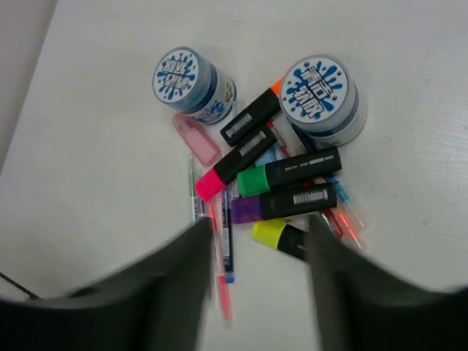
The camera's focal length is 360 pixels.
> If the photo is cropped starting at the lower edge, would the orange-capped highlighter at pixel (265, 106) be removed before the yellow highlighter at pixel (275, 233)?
No.
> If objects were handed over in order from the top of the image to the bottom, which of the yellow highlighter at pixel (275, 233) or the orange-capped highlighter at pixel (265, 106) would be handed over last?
The yellow highlighter.
